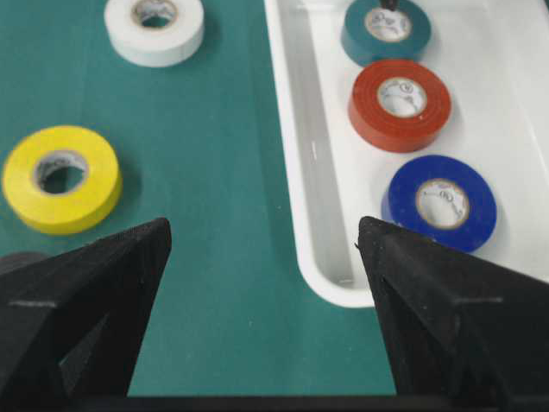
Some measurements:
(1) Estimate the distance between the camera and the point at x=326, y=311. Report lengths in cm. Roughly is fine.
Solution: 35 cm
(2) farther from camera: the point at x=454, y=253 than the yellow roll at x=62, y=177?
Solution: no
(3) The point at x=386, y=131 closer than the point at x=53, y=279?
Solution: no
(4) Tell me the distance from the viewpoint to the point at x=468, y=186. Report lengths in cm. Roughly is fine.
Solution: 37 cm
(5) The point at x=326, y=311 from the yellow roll at x=62, y=177, distance (cm)? Roughly is fine.
Solution: 19 cm
